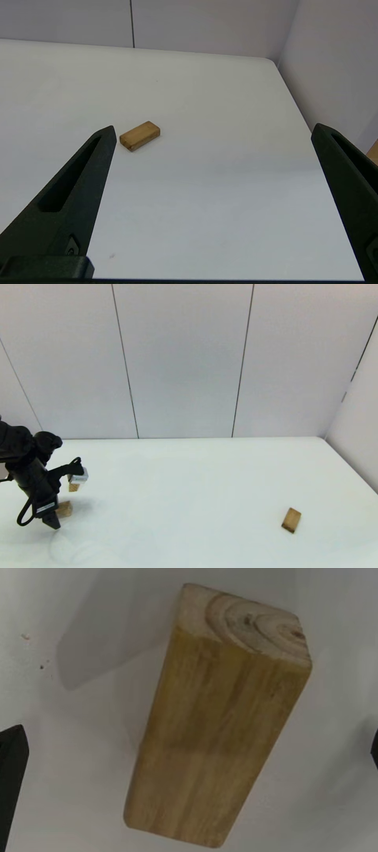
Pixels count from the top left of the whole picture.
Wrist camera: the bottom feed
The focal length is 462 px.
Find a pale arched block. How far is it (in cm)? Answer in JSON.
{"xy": [220, 718], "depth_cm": 10.2}
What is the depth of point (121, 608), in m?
0.12
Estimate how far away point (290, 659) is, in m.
0.09
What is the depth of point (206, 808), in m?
0.12
